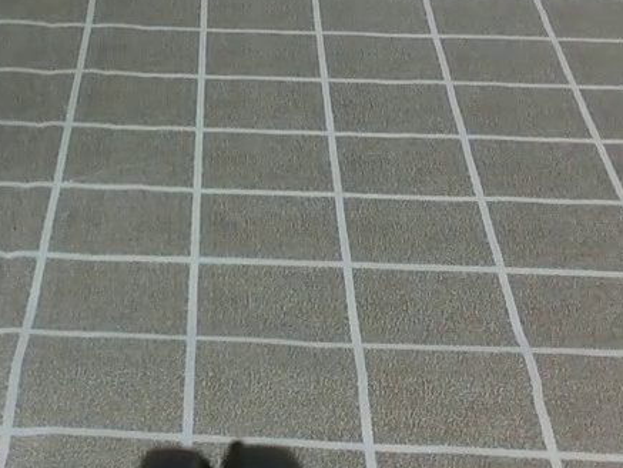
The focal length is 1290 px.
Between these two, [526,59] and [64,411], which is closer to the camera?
[64,411]

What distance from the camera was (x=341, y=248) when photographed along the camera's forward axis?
1.526ft

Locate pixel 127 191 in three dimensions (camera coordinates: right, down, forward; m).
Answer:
(-0.068, -0.016, 0.477)

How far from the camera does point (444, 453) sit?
0.39 m

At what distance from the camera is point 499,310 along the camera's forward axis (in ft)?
1.47

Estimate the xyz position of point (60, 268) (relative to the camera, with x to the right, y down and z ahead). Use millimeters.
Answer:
(-86, 12, 437)

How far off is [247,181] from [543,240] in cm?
11.0

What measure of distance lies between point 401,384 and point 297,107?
0.16 metres

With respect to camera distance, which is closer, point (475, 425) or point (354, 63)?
point (475, 425)

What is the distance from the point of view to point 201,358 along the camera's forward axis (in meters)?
0.41

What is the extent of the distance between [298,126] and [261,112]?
1.8 cm

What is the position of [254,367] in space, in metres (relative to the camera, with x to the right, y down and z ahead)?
(-0.018, 0.042, 0.411)

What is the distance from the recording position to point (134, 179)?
48.4cm

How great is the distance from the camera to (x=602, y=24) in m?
0.62

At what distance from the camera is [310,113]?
533mm

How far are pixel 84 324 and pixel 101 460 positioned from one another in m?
0.06

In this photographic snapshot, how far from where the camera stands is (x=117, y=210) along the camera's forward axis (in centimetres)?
46.8

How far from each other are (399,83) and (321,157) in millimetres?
70

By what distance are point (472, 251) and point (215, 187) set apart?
9.7 centimetres

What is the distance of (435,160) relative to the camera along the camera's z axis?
1.693 feet
